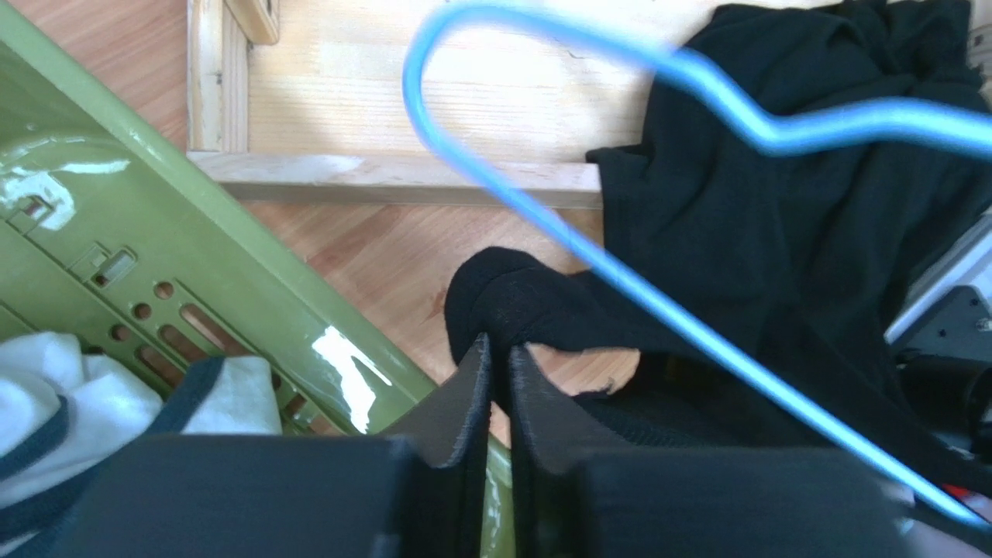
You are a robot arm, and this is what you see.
Swinging the camera to the left, is the dark fabric seen at 787,242 lost from view later or earlier than the middle of the current shot?

earlier

If the dark fabric seen at 787,242 were dragged vertically to the bottom of the photo, would the bottom-left quarter contain it?

no

